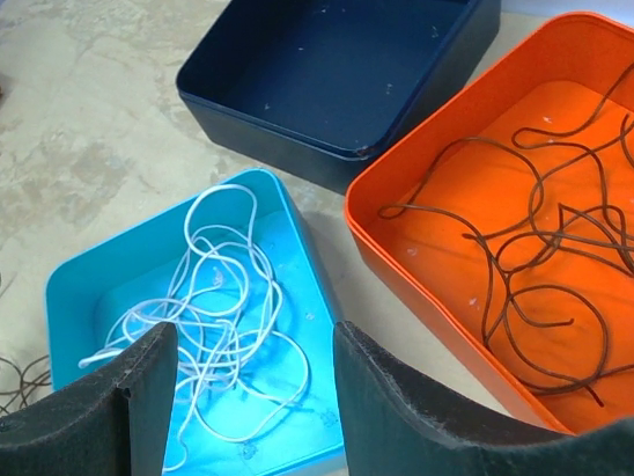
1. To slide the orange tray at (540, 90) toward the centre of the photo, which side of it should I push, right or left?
Right.
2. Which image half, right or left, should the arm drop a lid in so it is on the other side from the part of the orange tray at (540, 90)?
Left.
